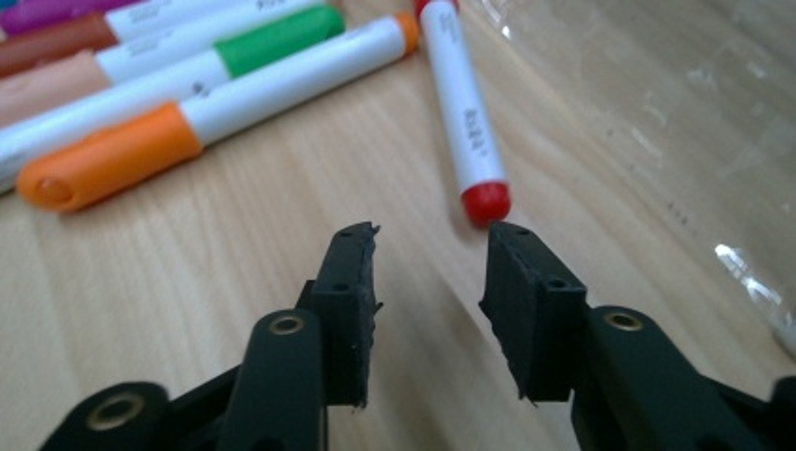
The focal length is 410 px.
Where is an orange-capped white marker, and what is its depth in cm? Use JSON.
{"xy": [83, 173], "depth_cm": 11.5}
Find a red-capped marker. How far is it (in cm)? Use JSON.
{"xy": [481, 181], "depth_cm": 12.4}
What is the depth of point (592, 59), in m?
0.168
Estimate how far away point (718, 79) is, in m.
0.168
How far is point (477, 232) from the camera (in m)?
0.130
